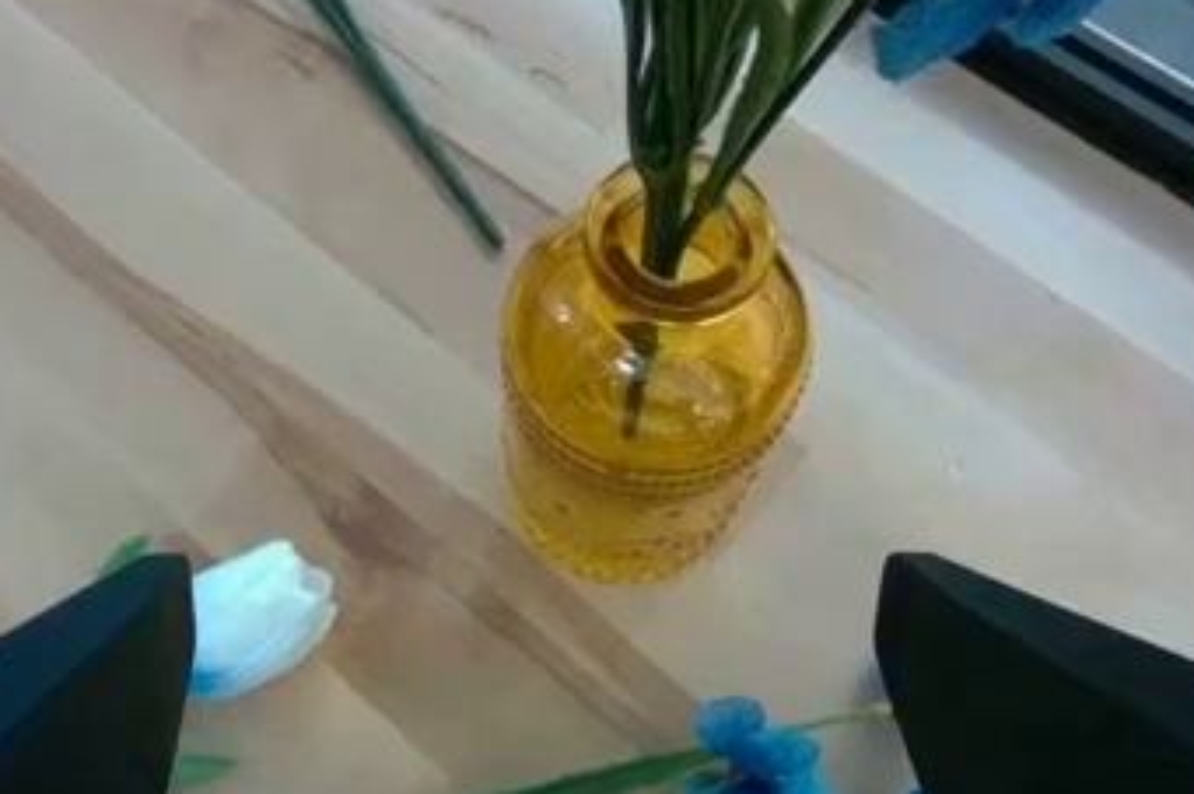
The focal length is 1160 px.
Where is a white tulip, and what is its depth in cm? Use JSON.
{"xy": [264, 603], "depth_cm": 28.5}
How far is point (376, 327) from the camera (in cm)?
34.5
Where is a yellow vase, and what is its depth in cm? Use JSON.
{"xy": [653, 365], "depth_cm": 22.3}
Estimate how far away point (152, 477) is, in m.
0.329
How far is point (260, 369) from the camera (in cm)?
34.1
